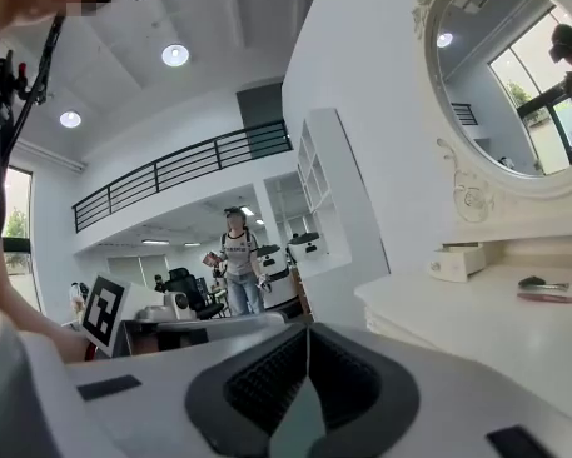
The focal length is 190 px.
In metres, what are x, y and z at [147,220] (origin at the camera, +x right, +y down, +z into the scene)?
(-2.935, -0.164, 3.619)

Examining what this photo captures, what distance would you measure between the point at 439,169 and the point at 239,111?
13.772 feet

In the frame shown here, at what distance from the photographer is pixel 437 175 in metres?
0.579

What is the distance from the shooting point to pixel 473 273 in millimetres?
337

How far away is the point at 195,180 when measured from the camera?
11.674 ft

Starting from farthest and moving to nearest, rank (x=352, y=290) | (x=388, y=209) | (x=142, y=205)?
(x=142, y=205) > (x=352, y=290) > (x=388, y=209)

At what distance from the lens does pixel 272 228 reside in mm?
3387

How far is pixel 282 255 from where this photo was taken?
8.548 feet

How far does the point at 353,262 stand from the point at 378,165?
25.07 inches

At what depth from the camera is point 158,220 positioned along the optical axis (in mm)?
3824

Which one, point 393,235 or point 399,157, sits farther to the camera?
point 393,235

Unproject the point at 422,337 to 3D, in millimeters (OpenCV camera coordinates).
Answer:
(233, 193, 254)

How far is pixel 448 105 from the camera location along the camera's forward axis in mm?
409

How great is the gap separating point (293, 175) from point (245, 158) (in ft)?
3.292

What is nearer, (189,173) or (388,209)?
(388,209)

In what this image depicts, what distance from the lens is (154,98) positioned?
3.459 meters

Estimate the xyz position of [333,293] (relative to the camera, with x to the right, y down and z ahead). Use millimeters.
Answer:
(306, 427, 1183)

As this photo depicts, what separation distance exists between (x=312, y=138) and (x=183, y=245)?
5.539 m

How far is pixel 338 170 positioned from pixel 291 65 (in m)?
1.910

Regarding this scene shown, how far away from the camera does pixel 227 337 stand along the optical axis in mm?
134

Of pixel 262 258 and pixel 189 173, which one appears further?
pixel 189 173

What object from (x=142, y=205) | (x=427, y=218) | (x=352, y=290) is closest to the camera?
(x=427, y=218)

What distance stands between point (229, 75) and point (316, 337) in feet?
16.402
